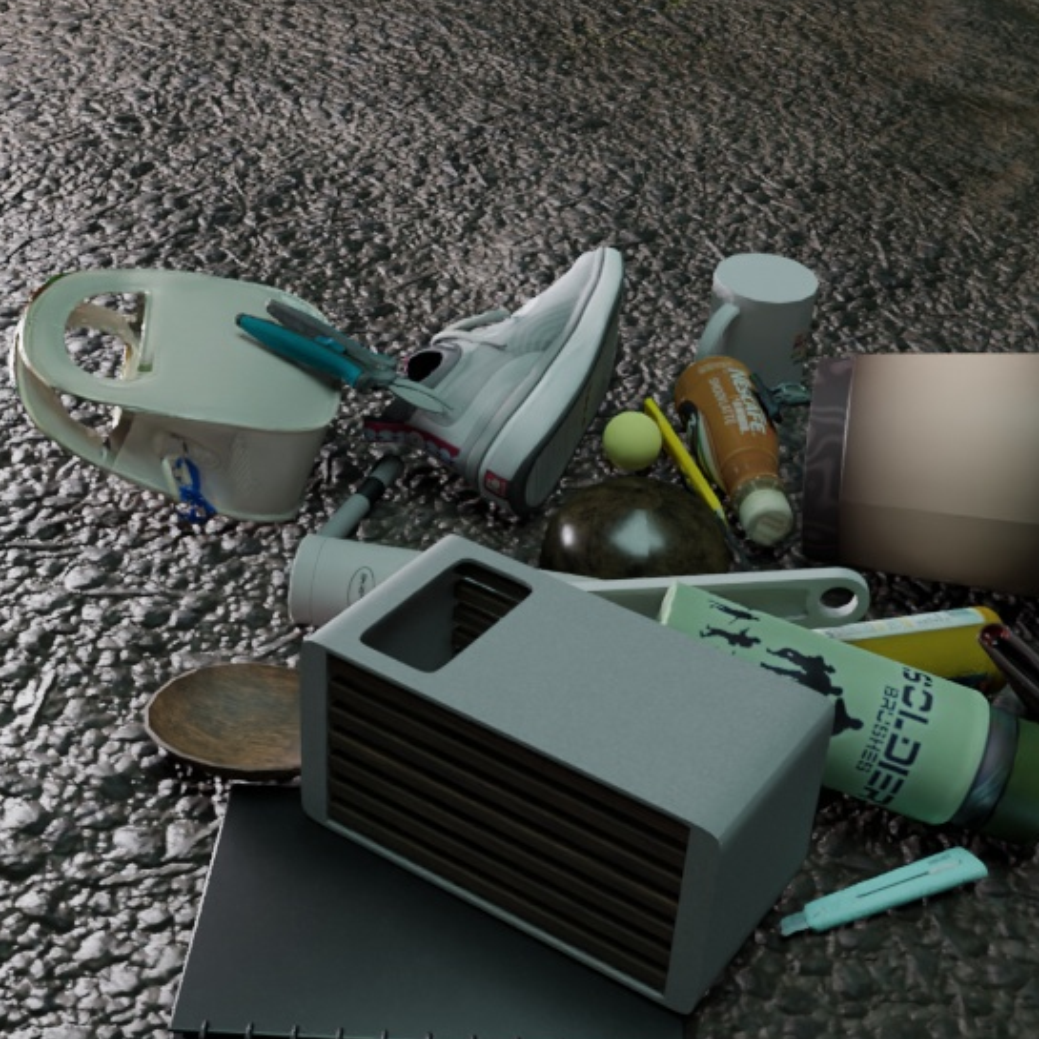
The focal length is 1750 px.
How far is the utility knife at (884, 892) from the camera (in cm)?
89.5
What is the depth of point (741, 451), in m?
1.146
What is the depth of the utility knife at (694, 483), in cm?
116.6
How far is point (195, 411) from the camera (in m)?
1.076
